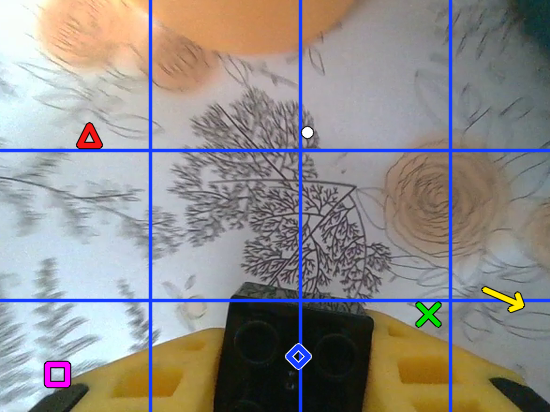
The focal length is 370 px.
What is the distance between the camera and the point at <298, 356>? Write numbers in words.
Eight centimetres
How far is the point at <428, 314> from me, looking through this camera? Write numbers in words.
Twelve centimetres
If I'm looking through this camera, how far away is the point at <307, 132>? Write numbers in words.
Thirteen centimetres
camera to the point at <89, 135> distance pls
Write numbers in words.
Thirteen centimetres
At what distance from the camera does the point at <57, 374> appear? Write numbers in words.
Thirteen centimetres
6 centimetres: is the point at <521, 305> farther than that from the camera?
Yes
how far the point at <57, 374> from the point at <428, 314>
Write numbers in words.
Thirteen centimetres
